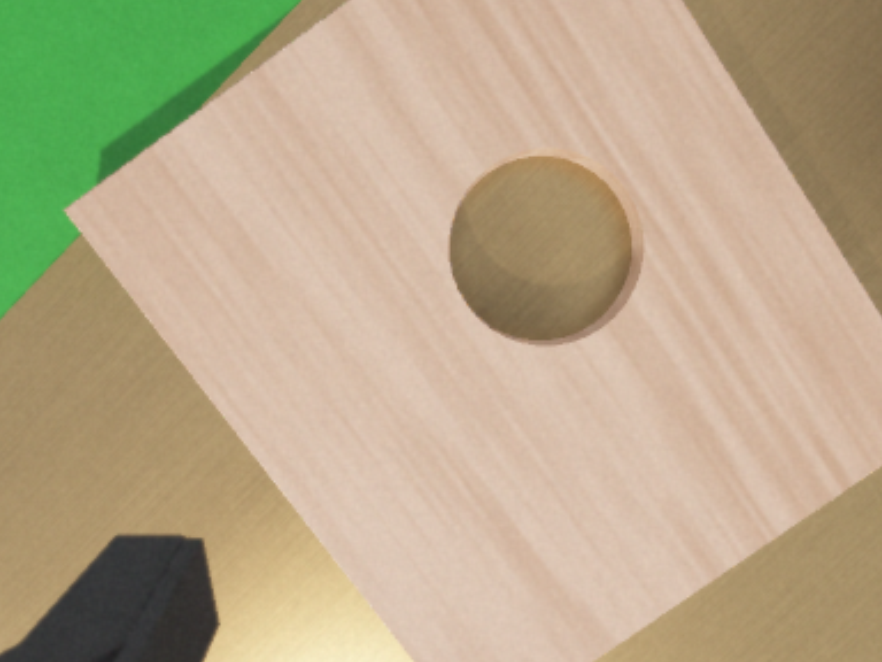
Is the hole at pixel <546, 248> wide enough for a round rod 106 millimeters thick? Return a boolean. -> false
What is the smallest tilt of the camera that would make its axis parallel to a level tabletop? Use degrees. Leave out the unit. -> 84
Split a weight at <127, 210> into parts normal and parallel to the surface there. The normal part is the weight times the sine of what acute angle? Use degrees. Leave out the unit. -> 90
